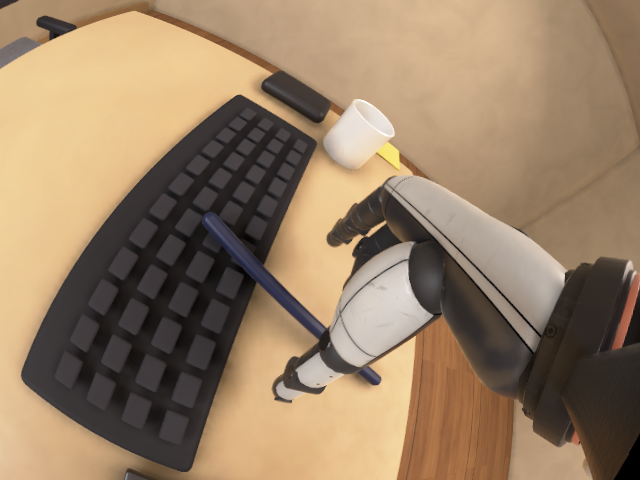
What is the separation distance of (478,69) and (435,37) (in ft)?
1.56

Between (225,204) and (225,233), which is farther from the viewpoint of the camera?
(225,204)

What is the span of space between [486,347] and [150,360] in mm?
203

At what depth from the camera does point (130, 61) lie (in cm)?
28.6

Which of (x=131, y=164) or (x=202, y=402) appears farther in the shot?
(x=131, y=164)

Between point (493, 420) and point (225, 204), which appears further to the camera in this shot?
point (493, 420)

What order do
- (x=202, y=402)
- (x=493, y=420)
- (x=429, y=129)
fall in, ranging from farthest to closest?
1. (x=429, y=129)
2. (x=493, y=420)
3. (x=202, y=402)

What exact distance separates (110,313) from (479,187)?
318.9 cm

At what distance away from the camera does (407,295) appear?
0.318ft

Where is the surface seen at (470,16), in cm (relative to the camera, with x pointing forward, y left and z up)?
(130.3, -122.1, 181.3)

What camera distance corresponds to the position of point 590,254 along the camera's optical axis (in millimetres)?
1710

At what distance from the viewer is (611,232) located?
4.966 feet

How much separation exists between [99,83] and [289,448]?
52.6 centimetres

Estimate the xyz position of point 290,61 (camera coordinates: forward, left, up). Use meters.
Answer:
(2.013, 0.273, 1.652)

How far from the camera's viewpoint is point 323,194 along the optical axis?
37.8 cm

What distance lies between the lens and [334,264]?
32.7 centimetres

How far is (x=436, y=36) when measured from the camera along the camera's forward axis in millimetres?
1544

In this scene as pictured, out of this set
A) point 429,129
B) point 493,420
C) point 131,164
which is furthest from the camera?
point 429,129

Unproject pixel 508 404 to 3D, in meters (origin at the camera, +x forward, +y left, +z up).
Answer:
(1.705, -1.833, -1.599)

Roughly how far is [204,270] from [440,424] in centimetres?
170.2

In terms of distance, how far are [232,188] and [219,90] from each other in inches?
8.92

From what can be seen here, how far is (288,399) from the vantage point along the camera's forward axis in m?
0.17

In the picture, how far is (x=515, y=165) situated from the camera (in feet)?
7.22
